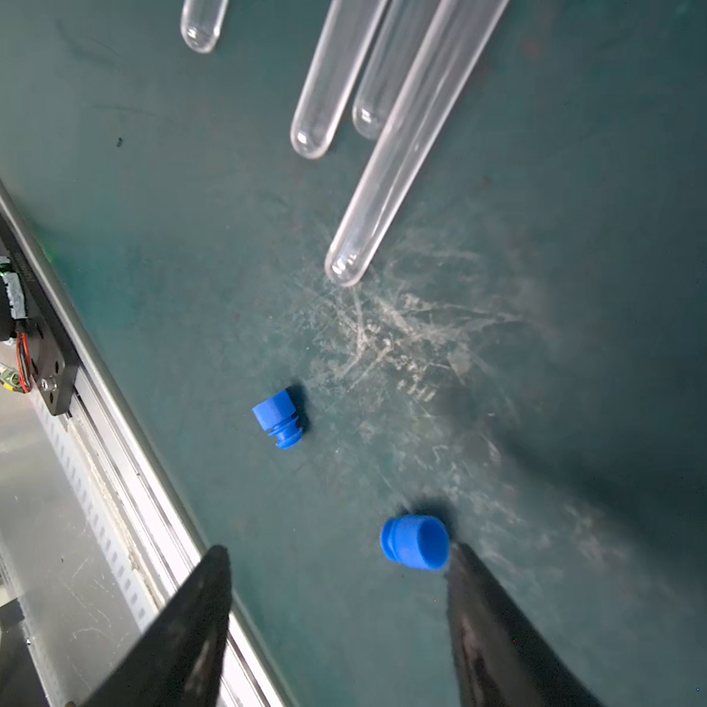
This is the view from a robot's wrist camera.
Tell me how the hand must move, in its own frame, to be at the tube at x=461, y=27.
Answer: 34 millimeters to the right, 111 millimeters up, 69 millimeters forward
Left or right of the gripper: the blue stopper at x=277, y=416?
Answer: left
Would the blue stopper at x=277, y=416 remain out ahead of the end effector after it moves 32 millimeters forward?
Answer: yes
